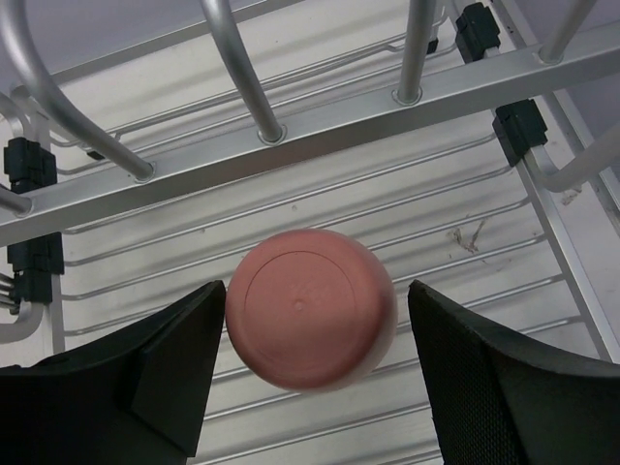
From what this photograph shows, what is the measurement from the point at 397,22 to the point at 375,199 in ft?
0.53

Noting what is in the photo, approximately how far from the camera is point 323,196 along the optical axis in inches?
11.53

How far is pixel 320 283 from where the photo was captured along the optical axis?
0.12m

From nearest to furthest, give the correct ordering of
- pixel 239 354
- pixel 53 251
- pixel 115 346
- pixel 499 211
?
pixel 115 346, pixel 239 354, pixel 53 251, pixel 499 211

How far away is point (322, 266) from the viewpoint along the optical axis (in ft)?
0.41

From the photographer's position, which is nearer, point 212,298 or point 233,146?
point 233,146

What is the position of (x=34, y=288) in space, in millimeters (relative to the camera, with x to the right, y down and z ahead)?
(-163, 29, 216)

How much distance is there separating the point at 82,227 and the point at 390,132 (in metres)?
0.32

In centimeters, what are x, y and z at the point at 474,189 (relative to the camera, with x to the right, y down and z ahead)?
(11.5, -3.6, 27.8)

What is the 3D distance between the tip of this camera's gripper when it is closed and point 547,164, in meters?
0.14

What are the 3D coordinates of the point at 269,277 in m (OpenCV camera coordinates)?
(-0.016, 0.013, 0.128)

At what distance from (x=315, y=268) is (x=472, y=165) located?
20.5cm

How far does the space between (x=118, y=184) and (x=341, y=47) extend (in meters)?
0.29

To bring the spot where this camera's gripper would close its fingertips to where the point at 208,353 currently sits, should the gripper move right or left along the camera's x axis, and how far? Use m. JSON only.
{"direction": "left", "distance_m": 0.040}

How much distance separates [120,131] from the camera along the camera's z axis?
289 mm

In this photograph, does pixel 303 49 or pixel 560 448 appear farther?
pixel 303 49

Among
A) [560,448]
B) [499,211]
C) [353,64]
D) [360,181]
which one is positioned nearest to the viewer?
[560,448]

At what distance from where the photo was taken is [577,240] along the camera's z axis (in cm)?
25.9

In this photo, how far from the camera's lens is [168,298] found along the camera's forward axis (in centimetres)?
29.0

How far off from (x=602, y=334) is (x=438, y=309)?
11.5 centimetres

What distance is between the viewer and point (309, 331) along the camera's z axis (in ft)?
0.40

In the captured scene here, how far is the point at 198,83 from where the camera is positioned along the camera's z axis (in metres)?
0.34

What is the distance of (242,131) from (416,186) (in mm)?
223

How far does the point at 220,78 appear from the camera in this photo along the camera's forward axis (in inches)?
13.11

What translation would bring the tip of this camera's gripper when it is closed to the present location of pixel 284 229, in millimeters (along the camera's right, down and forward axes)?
(-24, -25, 141)

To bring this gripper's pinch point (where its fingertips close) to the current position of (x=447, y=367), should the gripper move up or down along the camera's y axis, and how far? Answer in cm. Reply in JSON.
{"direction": "down", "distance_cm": 2.1}

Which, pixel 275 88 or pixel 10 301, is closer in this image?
pixel 10 301
